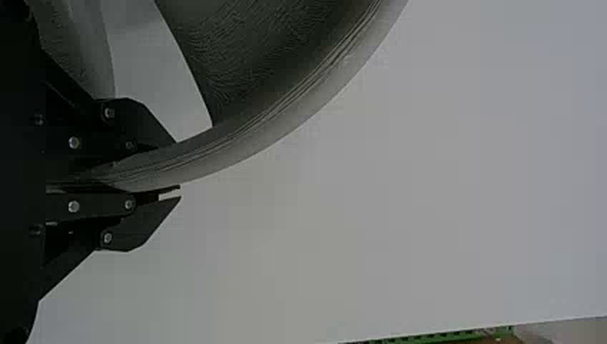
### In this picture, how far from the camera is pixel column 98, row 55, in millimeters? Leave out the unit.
148

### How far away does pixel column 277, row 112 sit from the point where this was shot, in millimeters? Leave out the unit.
98

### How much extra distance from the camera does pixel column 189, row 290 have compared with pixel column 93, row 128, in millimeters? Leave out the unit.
177

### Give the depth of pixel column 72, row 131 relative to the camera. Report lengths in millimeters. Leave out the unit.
99

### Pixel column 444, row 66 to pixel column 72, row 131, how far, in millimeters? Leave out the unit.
287

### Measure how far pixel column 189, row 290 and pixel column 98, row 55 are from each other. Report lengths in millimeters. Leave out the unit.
218

